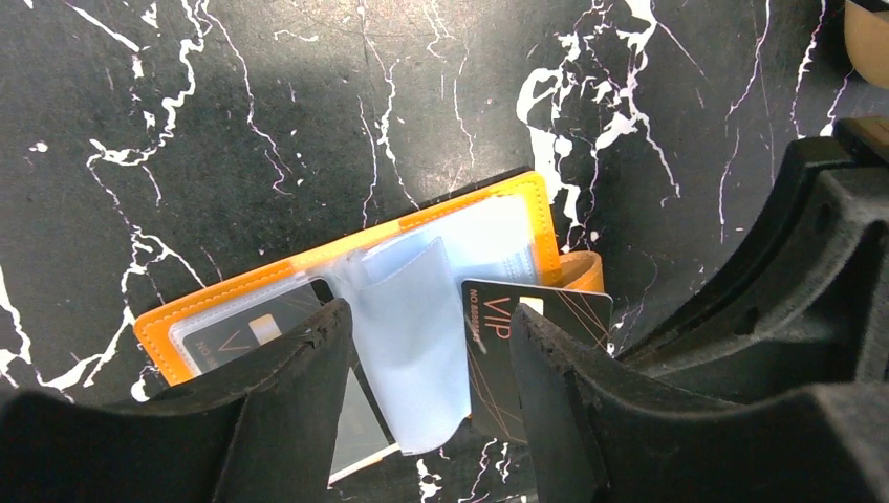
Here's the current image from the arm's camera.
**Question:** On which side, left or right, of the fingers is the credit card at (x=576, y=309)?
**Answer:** The credit card at (x=576, y=309)? right.

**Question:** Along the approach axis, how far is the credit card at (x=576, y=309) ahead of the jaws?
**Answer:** Estimated 0.6cm.

